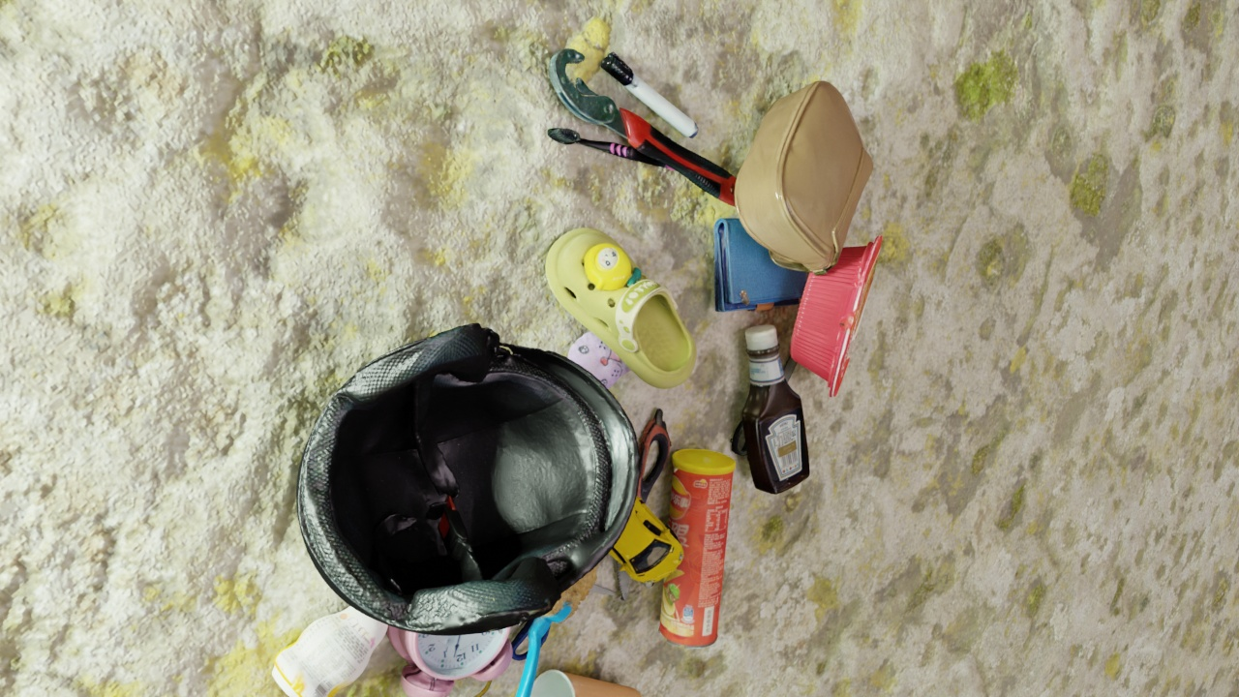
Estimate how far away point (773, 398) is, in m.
1.018
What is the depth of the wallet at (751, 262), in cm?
100.9
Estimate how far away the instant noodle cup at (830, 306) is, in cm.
102.6
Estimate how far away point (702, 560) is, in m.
0.972
